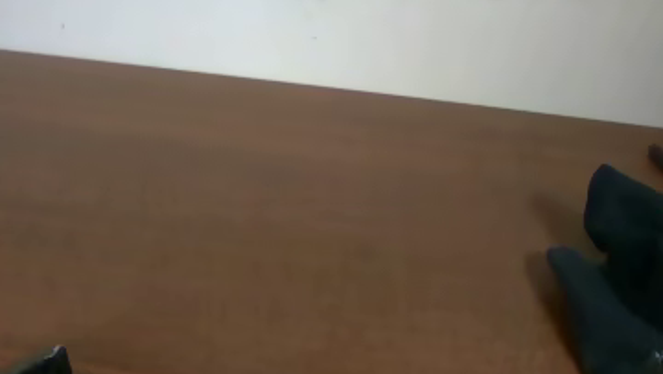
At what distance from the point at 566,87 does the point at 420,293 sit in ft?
1.12

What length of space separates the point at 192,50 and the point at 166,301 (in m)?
0.35

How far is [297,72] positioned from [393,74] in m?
0.10

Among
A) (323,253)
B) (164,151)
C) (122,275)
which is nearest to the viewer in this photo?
(122,275)

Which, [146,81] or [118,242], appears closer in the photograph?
[118,242]

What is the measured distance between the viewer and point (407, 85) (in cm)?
62.0

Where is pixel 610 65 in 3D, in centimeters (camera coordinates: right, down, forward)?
(28.2, -12.2, 58.5)

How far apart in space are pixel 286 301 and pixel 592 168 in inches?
12.64

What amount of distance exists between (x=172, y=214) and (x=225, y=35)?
0.26 meters

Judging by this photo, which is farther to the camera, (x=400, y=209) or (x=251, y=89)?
(x=251, y=89)

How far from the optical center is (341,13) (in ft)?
1.93

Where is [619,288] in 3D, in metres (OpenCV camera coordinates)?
(0.175, 0.061, 0.357)

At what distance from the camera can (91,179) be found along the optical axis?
0.45 m

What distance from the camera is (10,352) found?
0.31 metres

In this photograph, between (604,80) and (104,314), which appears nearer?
(104,314)

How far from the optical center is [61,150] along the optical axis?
0.48 metres

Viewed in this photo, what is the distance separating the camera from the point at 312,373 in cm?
31.3

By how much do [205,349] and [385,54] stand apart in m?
0.38

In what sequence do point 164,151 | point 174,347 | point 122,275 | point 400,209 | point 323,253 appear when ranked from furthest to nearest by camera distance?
point 164,151
point 400,209
point 323,253
point 122,275
point 174,347

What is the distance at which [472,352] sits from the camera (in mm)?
331

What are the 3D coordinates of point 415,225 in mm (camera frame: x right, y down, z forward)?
(61, 28, 431)

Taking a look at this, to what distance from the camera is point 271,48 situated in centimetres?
61.6

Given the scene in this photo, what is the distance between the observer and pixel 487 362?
0.33 meters
